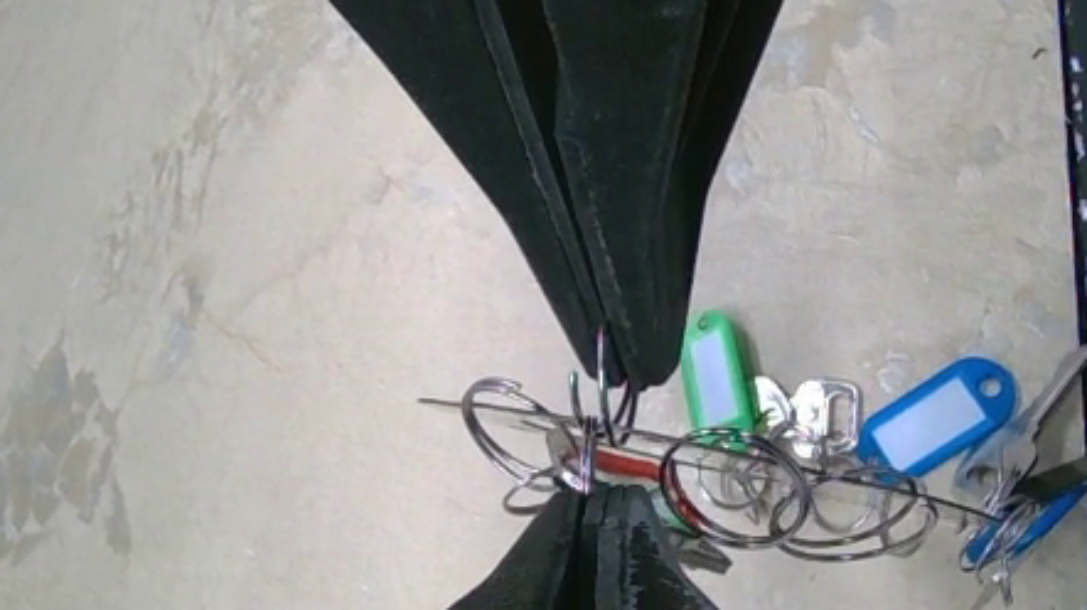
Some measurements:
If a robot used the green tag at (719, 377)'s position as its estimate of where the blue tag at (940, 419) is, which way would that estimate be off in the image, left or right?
left

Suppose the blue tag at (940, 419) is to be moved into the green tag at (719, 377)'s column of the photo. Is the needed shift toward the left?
yes

